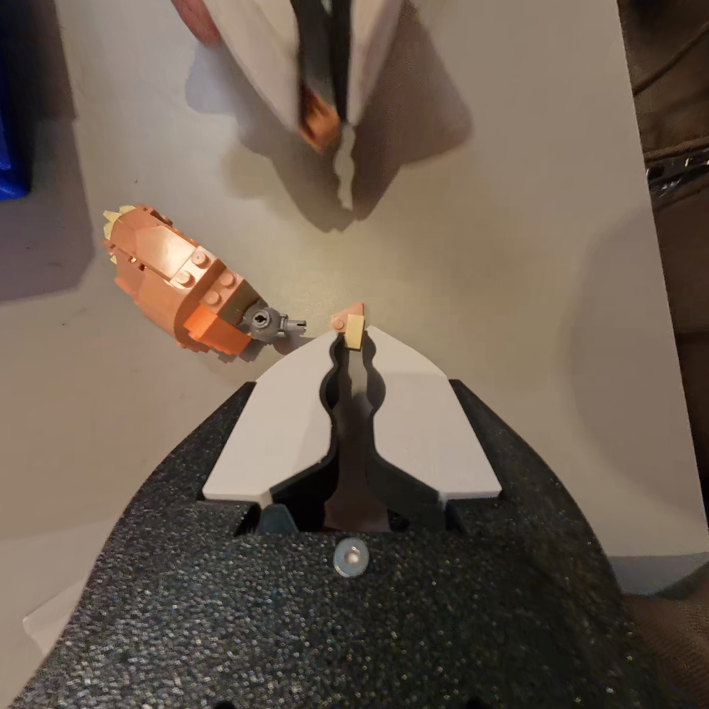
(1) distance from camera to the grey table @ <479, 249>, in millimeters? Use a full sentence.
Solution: In camera coordinates, the grey table @ <479, 249> has a depth of 150 mm.
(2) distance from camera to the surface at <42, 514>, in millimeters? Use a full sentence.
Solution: In camera coordinates, the surface at <42, 514> has a depth of 140 mm.
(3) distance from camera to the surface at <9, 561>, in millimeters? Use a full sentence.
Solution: In camera coordinates, the surface at <9, 561> has a depth of 139 mm.
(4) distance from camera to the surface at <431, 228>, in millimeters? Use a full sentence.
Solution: In camera coordinates, the surface at <431, 228> has a depth of 150 mm.
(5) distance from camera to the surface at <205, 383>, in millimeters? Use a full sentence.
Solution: In camera coordinates, the surface at <205, 383> has a depth of 145 mm.
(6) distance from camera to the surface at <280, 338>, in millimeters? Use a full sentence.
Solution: In camera coordinates, the surface at <280, 338> has a depth of 147 mm.
